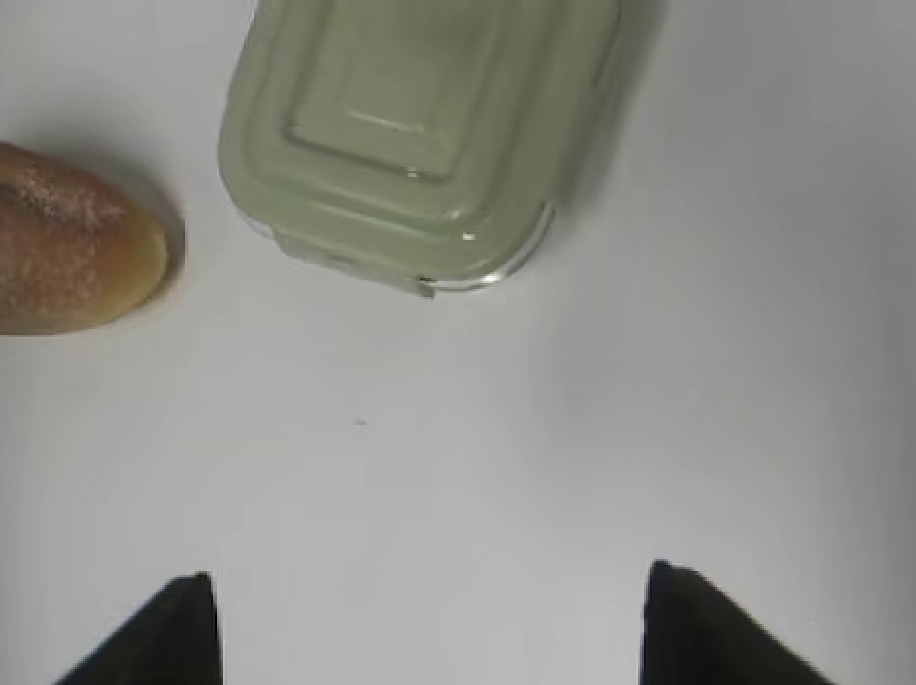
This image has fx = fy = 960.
### Find the left/right offset of the bread at (0, 237) relative to the tips of the gripper.
5.0 inches to the left, approximately.

### Determine whether the lunch box at (414, 128) is within 5 inches of the end-effector fingertips.
no

### find the forward offset of the bread at (0, 237) from the fingertips along the gripper's pointing direction
Roughly 7.9 inches ahead of the tips.

### What up/down adjustment of the end effector, in its own frame, centers it on the bread at (0, 237)?
Should be 0.2 inches up.

